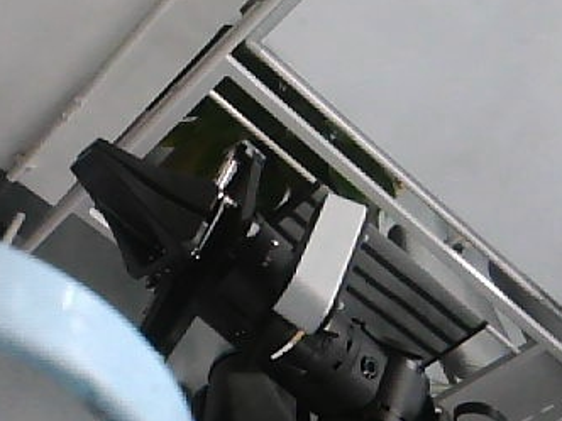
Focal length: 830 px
Can you tell me which is farther away, point x=496, y=217 or point x=222, y=198?
Answer:
point x=496, y=217
Tell me how much more distant point x=24, y=0 is than point x=506, y=22. Report lengths in mm.
Answer:
262
Say the depth of point x=493, y=382. Report lengths in mm.
Answer:
1306
At what distance from the camera does point x=427, y=65 appear in mm?
Answer:
1090
depth of point x=442, y=2
Report lengths in mm.
Answer:
1049
